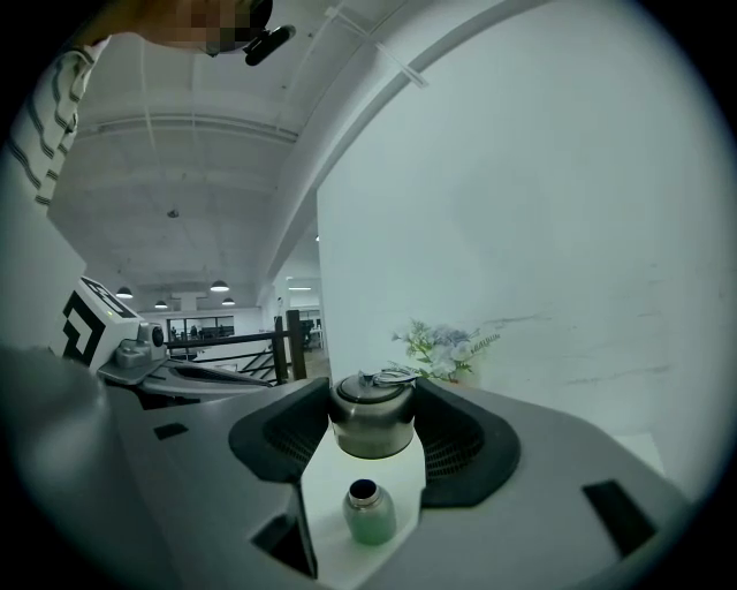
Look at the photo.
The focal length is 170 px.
The front-to-back separation from the grey metal lid at (364,390) back to the surface at (402,358) is 0.508m.
The front-to-back separation from the surface at (288,388) back to the surface at (423,210) is 0.439m.
The front-to-back separation from the surface at (302,364) back to the surface at (253,186) is 0.324m.
Judging by eye, the surface at (448,261) is 0.465m from the camera.
The camera's distance to the surface at (442,161) comes out to 0.446m.
